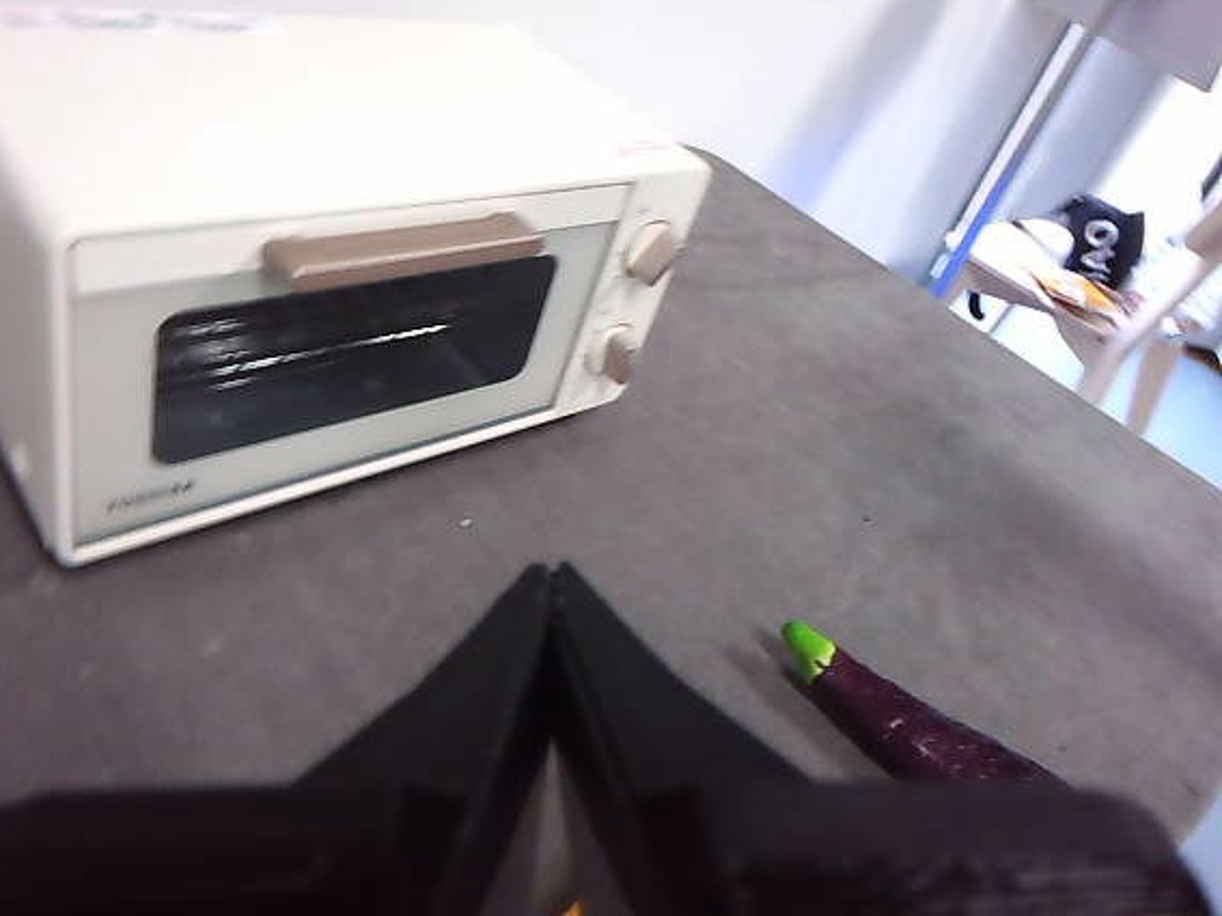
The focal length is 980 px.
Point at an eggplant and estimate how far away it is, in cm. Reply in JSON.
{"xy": [904, 718], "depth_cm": 51.1}
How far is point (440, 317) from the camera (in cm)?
51.2
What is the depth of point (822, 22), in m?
1.211
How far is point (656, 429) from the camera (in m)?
0.702
